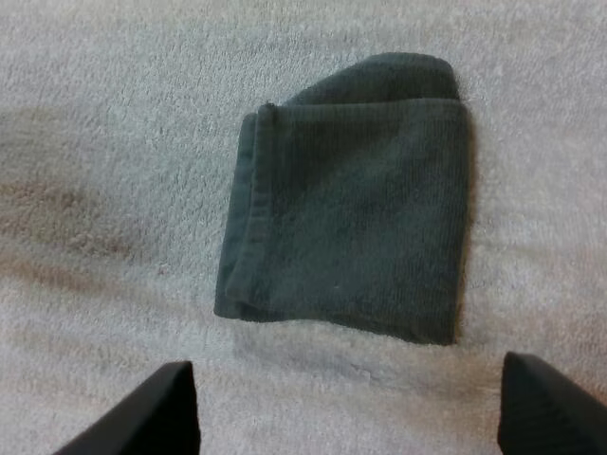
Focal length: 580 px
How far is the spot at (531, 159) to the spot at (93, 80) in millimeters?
About 325 mm.
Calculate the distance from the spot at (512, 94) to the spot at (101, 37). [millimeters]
About 311 mm.
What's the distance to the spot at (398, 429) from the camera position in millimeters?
About 329 mm.
